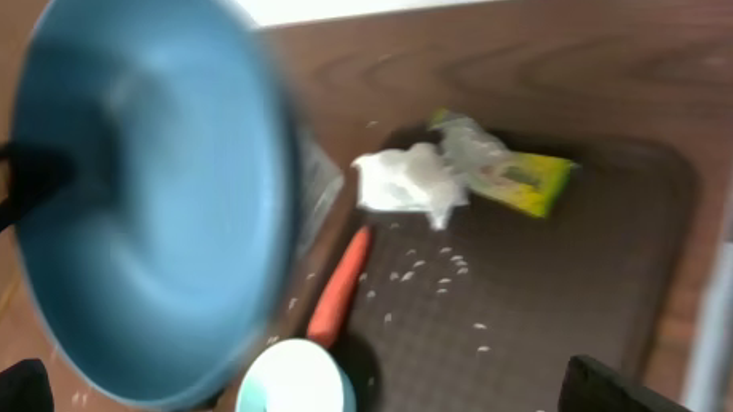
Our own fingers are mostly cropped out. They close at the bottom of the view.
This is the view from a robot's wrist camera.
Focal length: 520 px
Question: Along the gripper's pointing direction, would the bowl near column 294, row 398 lie beyond a 40 cm advance? Write 1 for yes and 0 for no.
Answer: 0

Question: Is the bowl near column 294, row 398 left or right of the gripper, and by how much in centimeters?
Answer: Left by 1.7 cm.

